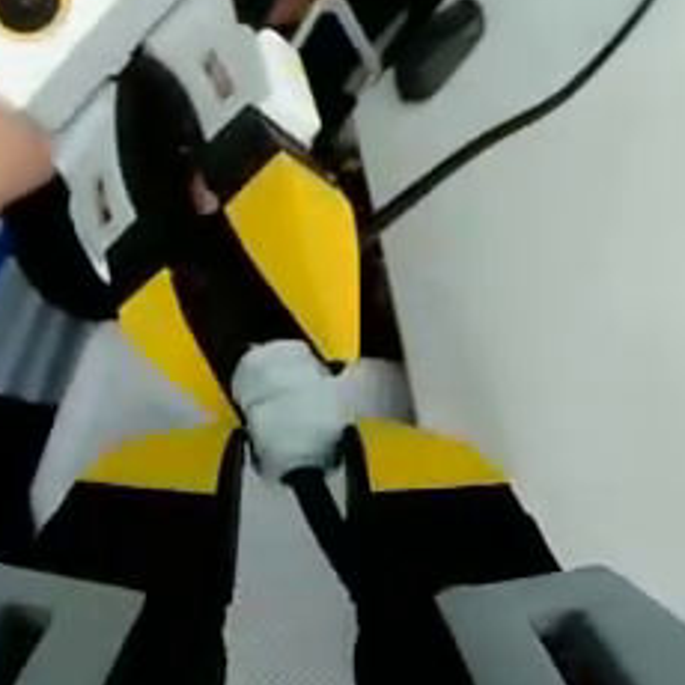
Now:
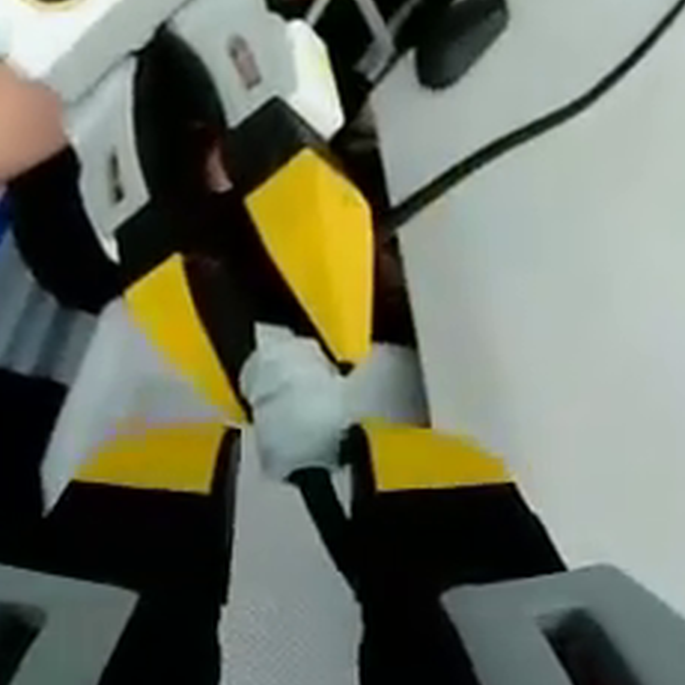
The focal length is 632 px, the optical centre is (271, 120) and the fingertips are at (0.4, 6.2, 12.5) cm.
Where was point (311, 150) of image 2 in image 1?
[286, 153]
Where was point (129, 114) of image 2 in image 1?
[112, 139]
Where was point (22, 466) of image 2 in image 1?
[12, 485]
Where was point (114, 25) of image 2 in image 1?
[91, 51]
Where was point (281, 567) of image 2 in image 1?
[276, 568]
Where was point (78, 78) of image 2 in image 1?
[60, 106]
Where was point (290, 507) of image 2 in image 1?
[284, 508]
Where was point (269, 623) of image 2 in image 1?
[267, 625]
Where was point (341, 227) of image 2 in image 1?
[322, 230]
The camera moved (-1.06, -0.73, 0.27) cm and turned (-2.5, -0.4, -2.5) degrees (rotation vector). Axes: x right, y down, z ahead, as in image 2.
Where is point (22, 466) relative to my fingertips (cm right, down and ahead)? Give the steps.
Match in image 1: (12, 485)
Lens distortion: too large to triangulate
Depth by eye ≈ 28.8 cm
Right of the camera ≈ -13.6 cm
Down from the camera ≈ 18.8 cm
Offset = (right, down, depth) - fingertips = (-13.6, 18.8, 28.8) - (0.4, 6.2, 12.5) = (-14.0, 12.6, 16.3) cm
Is that point where the fingertips would close? no
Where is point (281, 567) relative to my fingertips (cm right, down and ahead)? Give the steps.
Match in image 1: (276, 568)
Lens distortion: too large to triangulate
Depth by eye ≈ 26.0 cm
Right of the camera ≈ 0.5 cm
Down from the camera ≈ 22.5 cm
Offset = (right, down, depth) - fingertips = (0.5, 22.5, 26.0) - (0.4, 6.2, 12.5) = (0.1, 16.3, 13.5) cm
Is that point where the fingertips would close? no
